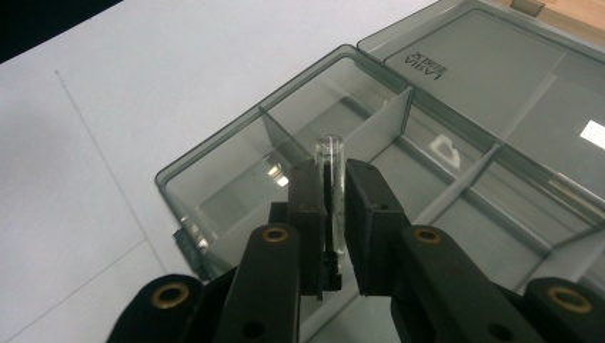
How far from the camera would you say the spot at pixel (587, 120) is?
about 7.1 in
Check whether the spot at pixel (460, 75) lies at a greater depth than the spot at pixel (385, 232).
yes
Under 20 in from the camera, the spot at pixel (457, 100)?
yes
